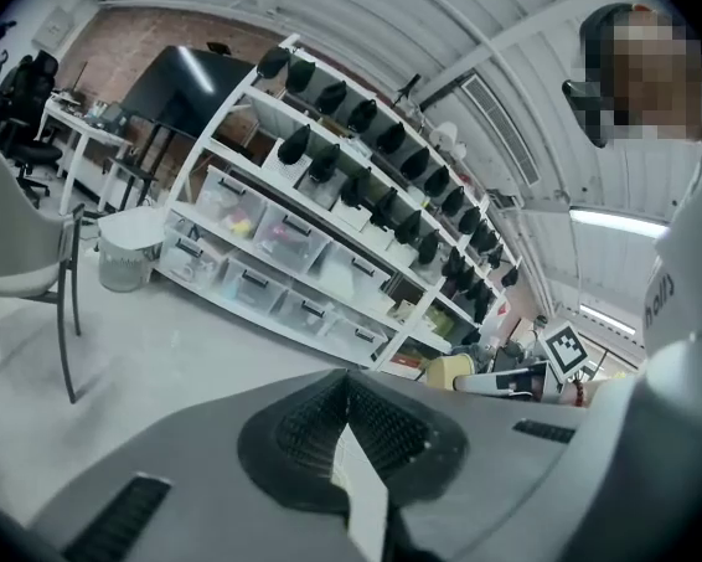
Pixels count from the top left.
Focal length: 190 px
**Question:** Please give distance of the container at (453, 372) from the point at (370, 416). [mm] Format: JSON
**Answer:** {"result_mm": 225}

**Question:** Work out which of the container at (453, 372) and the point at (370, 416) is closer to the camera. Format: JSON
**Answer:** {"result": "point at (370, 416)"}

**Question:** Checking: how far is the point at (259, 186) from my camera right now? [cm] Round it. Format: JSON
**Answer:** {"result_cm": 136}

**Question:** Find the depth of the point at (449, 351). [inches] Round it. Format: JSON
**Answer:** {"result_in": 74}

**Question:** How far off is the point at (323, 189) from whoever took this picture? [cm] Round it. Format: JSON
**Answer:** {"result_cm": 105}

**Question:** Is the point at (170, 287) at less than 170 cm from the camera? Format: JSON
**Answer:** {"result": true}

